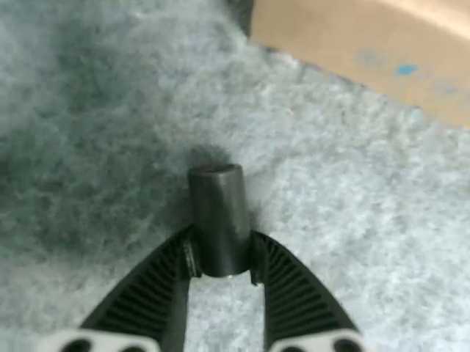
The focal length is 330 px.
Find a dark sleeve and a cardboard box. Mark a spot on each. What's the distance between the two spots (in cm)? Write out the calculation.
Dark sleeve: pixel (216, 210), depth ≈ 10.4 cm
Cardboard box: pixel (367, 51), depth ≈ 9.6 cm
Gap across the image ≈ 6.5 cm
Depth gap = 10.4 - 9.6 = 0.8 cm
Distance = √(gap across the image² + depth gap²) = √(6.5² + 0.8²) = 6.5 cm
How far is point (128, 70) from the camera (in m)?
0.119
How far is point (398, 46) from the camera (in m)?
0.087
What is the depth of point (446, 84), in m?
0.097
